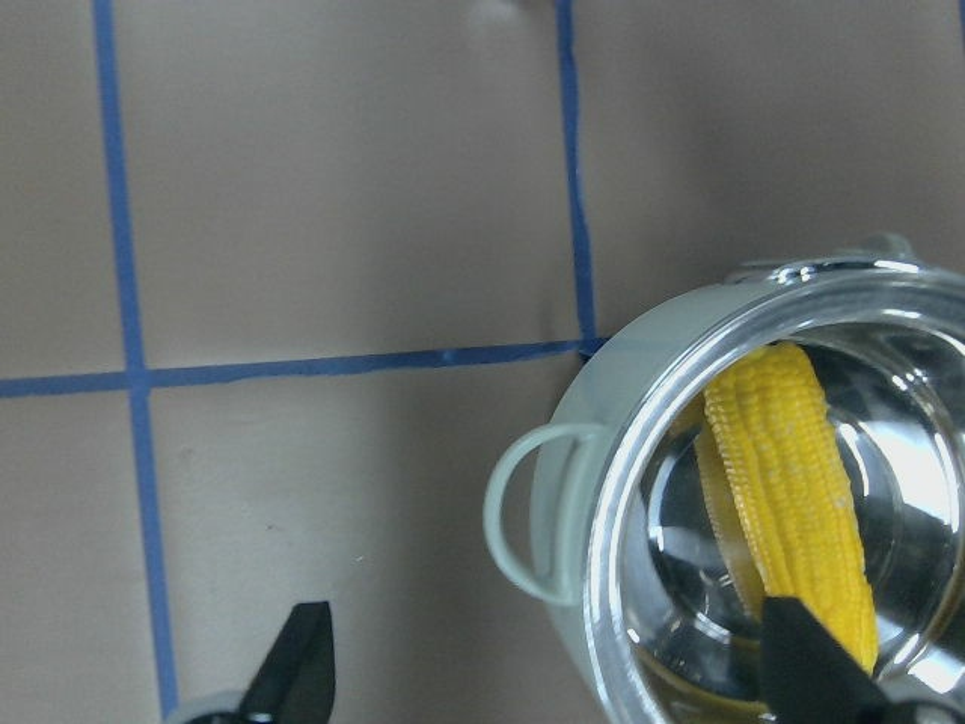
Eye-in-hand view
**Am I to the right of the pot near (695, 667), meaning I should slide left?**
No

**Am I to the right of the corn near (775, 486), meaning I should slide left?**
No

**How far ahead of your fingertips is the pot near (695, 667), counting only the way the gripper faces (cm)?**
Looks like 18.1 cm.

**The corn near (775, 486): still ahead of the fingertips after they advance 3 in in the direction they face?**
Yes

